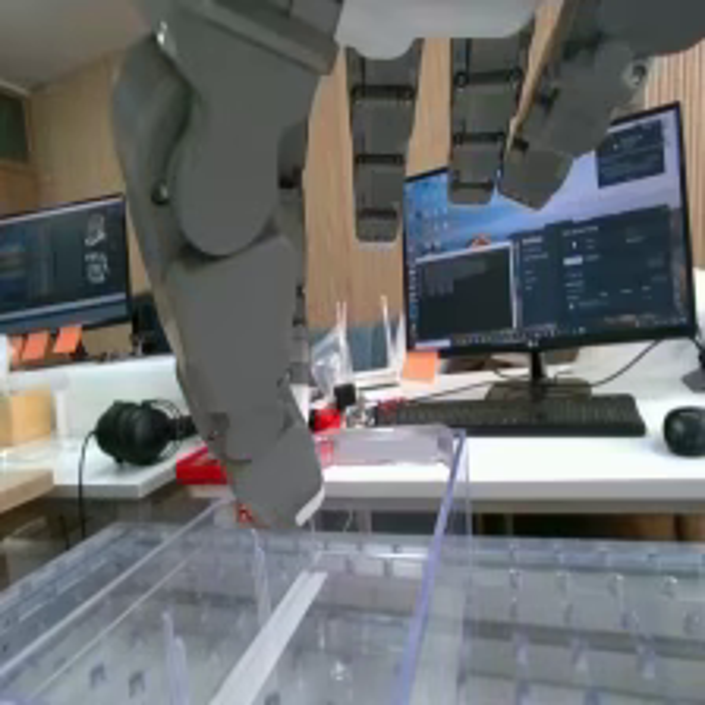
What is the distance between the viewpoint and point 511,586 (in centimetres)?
23.7

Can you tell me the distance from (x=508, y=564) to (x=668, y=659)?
0.279 ft

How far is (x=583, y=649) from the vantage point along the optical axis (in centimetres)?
19.1

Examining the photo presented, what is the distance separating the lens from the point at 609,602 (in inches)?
8.45

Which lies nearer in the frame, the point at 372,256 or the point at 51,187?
the point at 372,256

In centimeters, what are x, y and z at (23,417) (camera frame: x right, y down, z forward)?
(-91.6, 13.6, 117.4)

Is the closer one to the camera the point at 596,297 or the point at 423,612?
the point at 423,612

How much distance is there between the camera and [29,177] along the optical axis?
3662 mm

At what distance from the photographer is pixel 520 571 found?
0.811 ft

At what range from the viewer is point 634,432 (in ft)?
2.036

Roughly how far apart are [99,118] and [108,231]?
2.705 meters

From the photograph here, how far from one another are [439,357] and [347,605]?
29.24 inches

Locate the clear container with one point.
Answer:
[432,590]

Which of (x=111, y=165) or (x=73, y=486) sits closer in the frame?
(x=73, y=486)

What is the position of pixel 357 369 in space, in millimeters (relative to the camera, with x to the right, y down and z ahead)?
(0, 84, 2593)

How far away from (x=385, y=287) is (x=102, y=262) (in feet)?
5.522

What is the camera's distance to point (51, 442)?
3.673ft

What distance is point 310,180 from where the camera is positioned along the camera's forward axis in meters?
2.877
